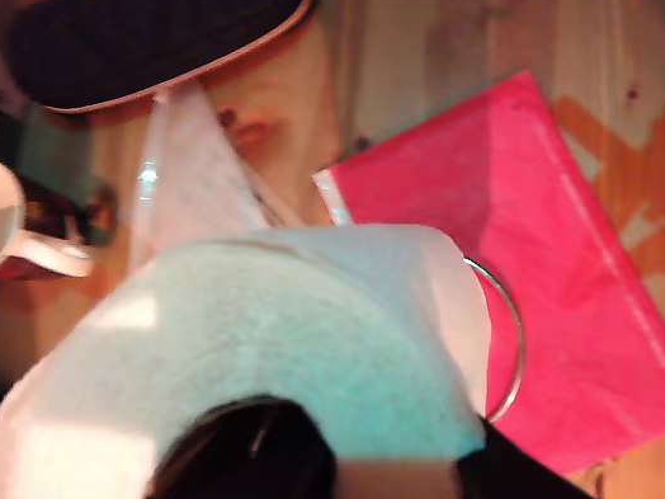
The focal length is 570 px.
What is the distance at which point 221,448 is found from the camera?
10.7 cm

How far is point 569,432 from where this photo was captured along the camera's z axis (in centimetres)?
36.6

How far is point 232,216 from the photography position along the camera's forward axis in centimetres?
44.7

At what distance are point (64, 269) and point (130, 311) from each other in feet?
1.113

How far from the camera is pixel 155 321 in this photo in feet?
0.335

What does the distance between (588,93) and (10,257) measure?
0.410 metres

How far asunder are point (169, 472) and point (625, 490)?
354mm

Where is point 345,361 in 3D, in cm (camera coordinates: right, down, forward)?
(0.2, 1.9, 9.5)

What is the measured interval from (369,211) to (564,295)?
14.8 cm

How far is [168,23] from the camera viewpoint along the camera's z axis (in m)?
0.439

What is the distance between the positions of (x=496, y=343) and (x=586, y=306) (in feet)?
0.212

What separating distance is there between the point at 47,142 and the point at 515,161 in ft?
1.235

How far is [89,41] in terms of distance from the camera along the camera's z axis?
0.449 m

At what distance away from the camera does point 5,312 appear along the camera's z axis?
0.479 m

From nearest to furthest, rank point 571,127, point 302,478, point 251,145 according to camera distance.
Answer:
point 302,478
point 571,127
point 251,145

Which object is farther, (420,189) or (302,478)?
(420,189)

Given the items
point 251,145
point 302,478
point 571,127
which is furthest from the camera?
point 251,145

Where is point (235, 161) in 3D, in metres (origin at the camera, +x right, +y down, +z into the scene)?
(-0.075, -0.068, 0.454)

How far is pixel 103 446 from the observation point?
10.2 centimetres

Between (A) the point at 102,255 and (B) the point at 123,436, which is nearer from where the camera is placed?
(B) the point at 123,436

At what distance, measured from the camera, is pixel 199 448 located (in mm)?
103

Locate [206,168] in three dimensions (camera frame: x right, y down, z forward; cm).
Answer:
(-9.8, -6.3, 45.8)
